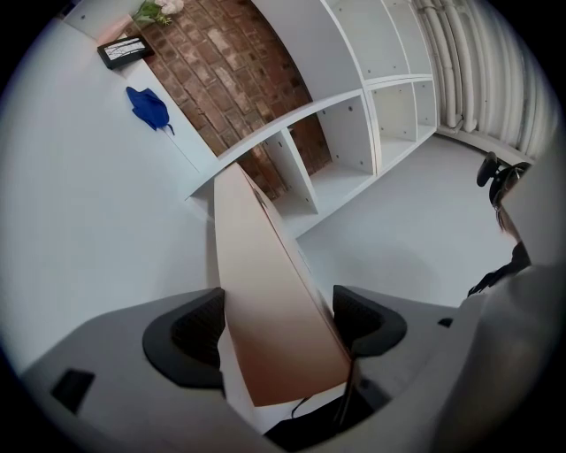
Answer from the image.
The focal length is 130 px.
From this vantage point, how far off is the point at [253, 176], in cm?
57.1 centimetres

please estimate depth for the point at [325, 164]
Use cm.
66.0 centimetres

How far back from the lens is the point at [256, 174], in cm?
57.1 centimetres

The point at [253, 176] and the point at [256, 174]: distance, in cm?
1.4 centimetres

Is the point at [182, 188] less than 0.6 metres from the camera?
Yes

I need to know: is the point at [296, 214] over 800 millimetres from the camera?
No

